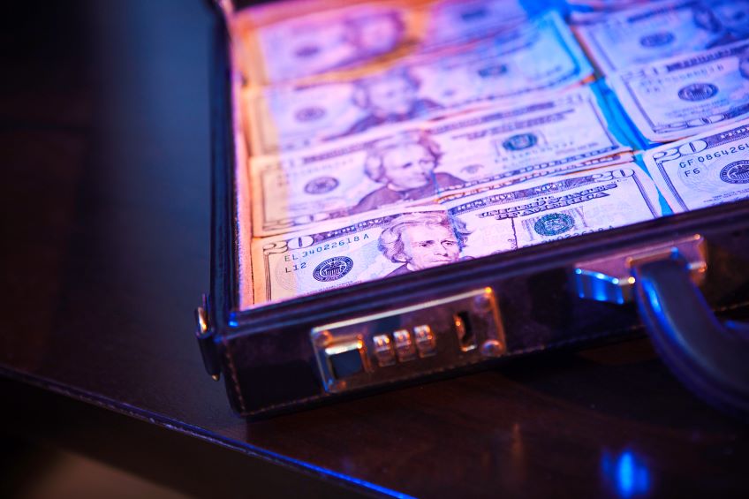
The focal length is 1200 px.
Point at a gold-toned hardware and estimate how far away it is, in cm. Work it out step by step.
Position in the image: (622, 264)
Endpoints: (574, 285), (707, 248)
Apparent size = sqrt((707 - 574)**2 + (285 - 248)**2) = 138 px
Actual size ~ 4.4 cm
Depth = focal length * actual size / apparent size = 1200 * 4.4 / 138 = 38.3 cm
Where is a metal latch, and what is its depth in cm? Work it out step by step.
Position in the image: (409, 341)
Endpoints: (317, 362), (501, 321)
Apparent size = sqrt((501 - 317)**2 + (362 - 321)**2) = 189 px
Actual size ~ 6.2 cm
Depth = focal length * actual size / apparent size = 1200 * 6.2 / 189 = 39.4 cm
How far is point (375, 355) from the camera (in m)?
0.399
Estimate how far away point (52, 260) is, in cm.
55.9
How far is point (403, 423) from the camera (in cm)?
41.3
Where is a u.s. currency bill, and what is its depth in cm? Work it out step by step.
Position in the image: (450, 230)
Endpoints: (255, 273), (654, 188)
Apparent size = sqrt((654 - 255)**2 + (273 - 188)**2) = 408 px
Actual size ~ 15.3 cm
Depth = focal length * actual size / apparent size = 1200 * 15.3 / 408 = 45.0 cm
